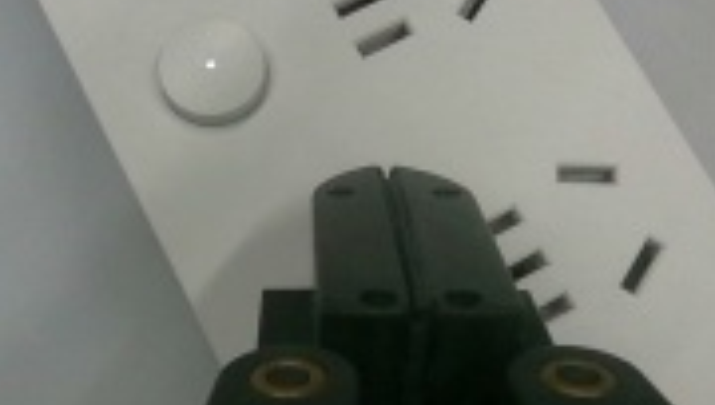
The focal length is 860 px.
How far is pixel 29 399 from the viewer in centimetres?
13.1

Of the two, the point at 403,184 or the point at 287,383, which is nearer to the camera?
the point at 287,383

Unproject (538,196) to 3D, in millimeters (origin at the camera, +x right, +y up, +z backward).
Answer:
(23, 1, -112)

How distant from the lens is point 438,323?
0.074 m

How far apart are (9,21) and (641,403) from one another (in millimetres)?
126

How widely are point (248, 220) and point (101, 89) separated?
27 millimetres

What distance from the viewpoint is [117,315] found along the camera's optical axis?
13.6 cm

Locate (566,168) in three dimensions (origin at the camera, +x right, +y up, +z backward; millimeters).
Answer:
(27, 4, -114)

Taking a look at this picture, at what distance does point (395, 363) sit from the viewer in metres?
0.075

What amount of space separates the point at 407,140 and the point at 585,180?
0.080 feet

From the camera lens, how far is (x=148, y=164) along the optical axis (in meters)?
0.112

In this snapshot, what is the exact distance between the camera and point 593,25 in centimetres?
11.9

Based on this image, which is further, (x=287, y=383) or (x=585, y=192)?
(x=585, y=192)

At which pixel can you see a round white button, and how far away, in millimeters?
(208, 77), 114 millimeters

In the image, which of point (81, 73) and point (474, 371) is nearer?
point (474, 371)

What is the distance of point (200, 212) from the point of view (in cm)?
11.0

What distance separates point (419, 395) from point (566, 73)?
58 millimetres

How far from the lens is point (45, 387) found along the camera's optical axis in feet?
0.433
